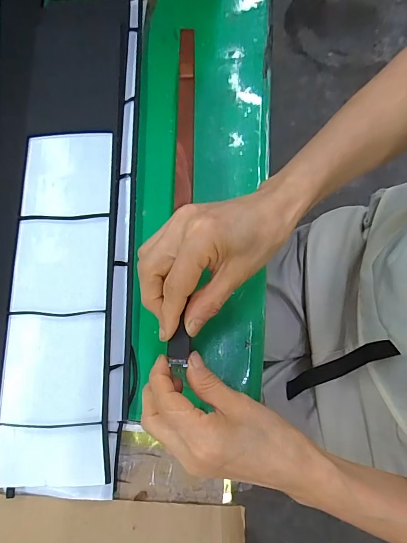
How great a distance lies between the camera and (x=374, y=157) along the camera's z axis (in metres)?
0.309

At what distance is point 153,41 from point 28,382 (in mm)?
424

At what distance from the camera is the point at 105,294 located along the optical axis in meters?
0.338

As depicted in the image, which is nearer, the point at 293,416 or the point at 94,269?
the point at 94,269

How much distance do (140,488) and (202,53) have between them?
48.3 cm

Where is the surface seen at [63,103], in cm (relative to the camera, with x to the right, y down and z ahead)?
(-15.5, -17.5, 43.1)

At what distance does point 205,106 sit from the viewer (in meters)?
0.460

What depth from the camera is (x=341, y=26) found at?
153.5cm

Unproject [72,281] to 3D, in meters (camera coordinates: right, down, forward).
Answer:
(-0.124, 0.013, 0.342)

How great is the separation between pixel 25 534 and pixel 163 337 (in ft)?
0.672

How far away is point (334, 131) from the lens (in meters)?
0.304

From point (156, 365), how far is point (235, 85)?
346 millimetres

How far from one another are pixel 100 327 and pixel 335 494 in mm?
224

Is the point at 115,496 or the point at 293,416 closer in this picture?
the point at 115,496

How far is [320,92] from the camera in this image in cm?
139.2

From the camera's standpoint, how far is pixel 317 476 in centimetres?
21.6

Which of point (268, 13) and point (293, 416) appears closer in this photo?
point (293, 416)

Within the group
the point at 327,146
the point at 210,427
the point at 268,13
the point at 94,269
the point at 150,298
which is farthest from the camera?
the point at 268,13

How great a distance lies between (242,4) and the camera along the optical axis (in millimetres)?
519

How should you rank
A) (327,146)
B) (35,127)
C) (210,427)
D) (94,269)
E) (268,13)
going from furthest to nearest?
(268,13) > (35,127) > (94,269) > (327,146) > (210,427)

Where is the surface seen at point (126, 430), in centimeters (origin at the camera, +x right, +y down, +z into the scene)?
(-6.8, 14.0, 30.1)

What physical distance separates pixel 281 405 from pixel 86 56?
1.525ft

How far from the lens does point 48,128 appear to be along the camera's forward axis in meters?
0.414
